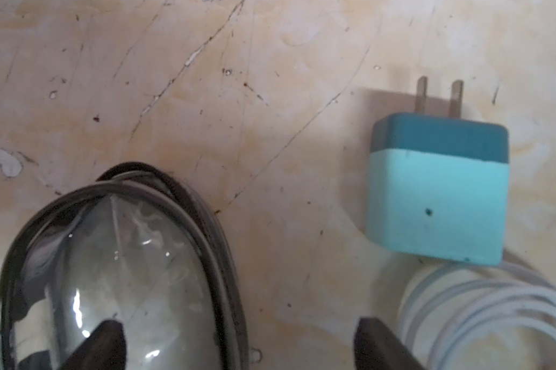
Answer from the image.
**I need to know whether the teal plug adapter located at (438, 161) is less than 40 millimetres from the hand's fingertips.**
No.

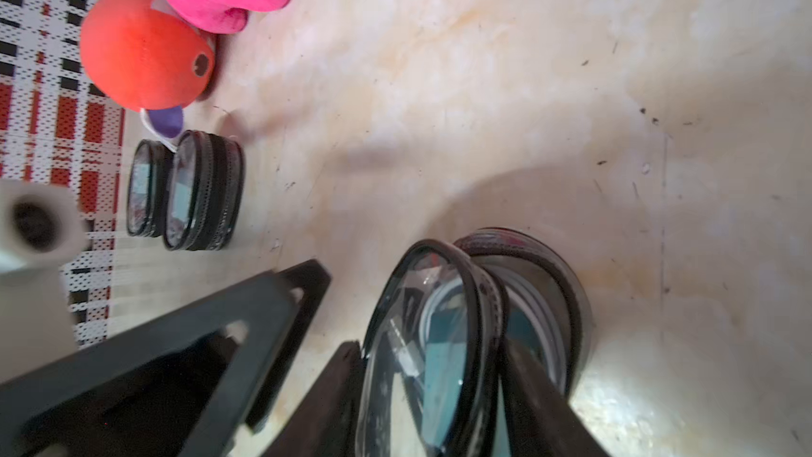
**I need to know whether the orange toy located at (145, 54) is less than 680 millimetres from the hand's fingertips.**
Yes.

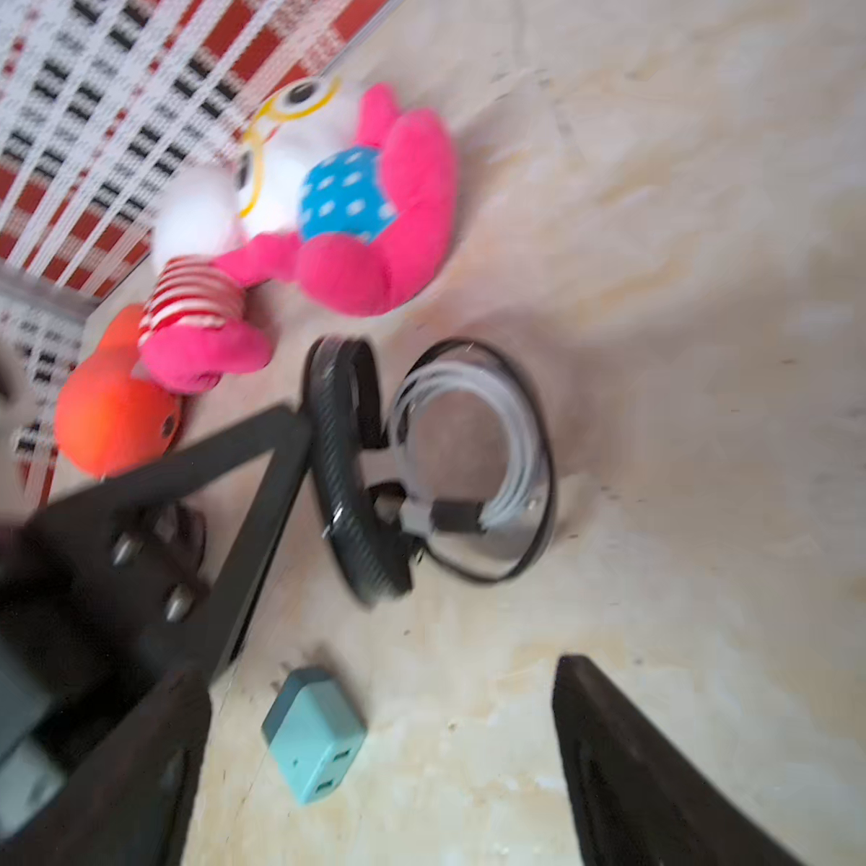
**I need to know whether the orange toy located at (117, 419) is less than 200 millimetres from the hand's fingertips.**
No.

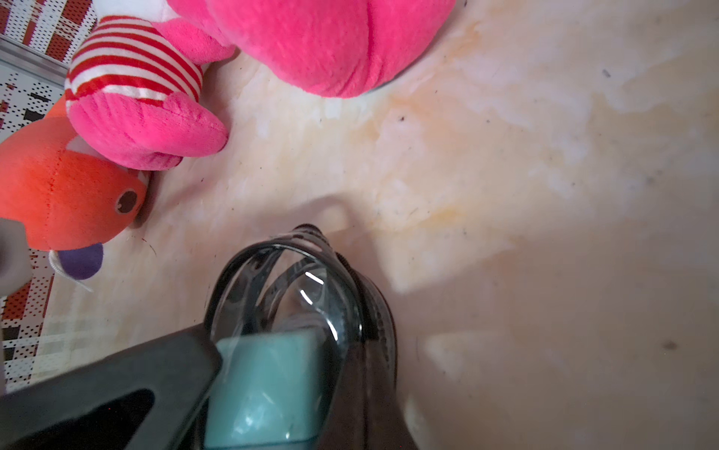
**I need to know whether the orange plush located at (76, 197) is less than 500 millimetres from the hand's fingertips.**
Yes.

